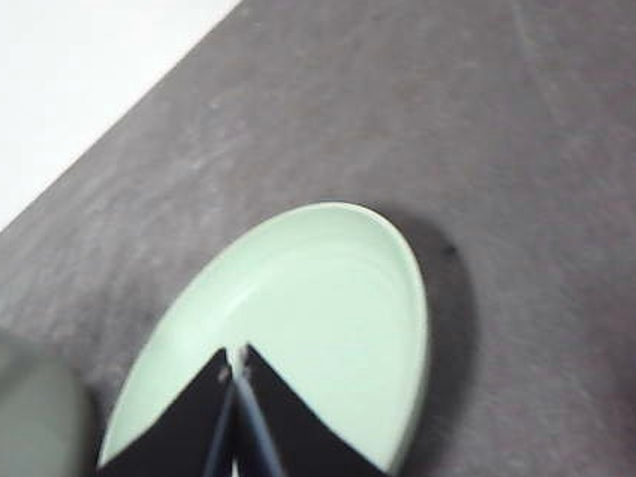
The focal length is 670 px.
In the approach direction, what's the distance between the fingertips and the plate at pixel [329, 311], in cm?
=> 17.4 centimeters along the approach axis.
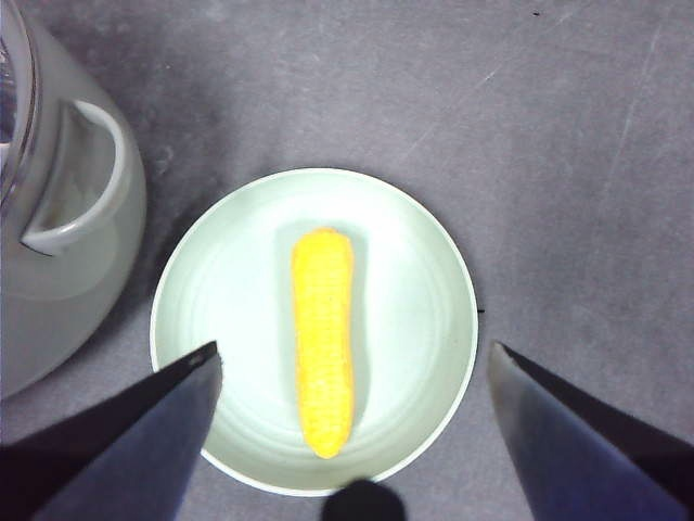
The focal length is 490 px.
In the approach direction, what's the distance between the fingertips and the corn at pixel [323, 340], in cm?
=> 13.4 centimeters along the approach axis.
